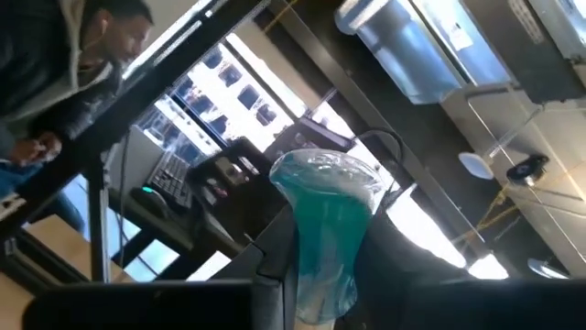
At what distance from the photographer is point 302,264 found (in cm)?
9.2

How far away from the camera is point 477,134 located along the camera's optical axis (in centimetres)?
312.3

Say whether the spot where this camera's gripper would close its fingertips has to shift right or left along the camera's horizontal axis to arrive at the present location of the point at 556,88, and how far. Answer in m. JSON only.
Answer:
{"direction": "right", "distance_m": 1.582}

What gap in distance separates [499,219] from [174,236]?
12.959 ft

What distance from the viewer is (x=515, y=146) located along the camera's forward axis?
2820 millimetres

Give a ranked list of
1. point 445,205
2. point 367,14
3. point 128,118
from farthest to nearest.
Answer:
point 445,205 > point 367,14 > point 128,118

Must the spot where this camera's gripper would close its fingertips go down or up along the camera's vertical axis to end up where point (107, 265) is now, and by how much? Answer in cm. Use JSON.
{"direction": "down", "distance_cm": 14.6}

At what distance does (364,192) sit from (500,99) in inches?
120.48

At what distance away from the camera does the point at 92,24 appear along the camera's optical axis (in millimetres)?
877

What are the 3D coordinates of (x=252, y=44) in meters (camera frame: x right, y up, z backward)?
(-0.464, 1.176, -2.897)

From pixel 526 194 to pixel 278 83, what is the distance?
291.1cm

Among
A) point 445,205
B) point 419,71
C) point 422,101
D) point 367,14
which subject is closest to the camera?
point 367,14

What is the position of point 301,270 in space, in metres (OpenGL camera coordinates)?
(0.001, -0.034, -0.093)

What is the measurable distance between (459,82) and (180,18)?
2521 millimetres

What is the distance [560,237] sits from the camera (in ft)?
10.540

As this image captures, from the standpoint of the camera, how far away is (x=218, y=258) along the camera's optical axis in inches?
33.73

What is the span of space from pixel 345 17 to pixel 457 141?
6.587 feet

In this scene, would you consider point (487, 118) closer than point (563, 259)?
Yes

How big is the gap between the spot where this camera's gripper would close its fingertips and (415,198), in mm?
3611

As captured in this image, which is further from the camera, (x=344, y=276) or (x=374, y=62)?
(x=374, y=62)

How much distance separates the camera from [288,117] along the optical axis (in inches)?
124.37

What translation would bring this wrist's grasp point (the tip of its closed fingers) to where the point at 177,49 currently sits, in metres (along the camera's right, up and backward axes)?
(-0.194, 0.191, -0.331)

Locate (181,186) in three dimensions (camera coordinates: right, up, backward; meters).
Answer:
(-0.400, -0.075, -1.002)

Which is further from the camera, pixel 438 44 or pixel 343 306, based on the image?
pixel 438 44

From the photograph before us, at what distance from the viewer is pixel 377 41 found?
287.6 centimetres

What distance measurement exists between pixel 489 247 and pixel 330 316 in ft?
14.275

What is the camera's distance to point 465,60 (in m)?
2.234
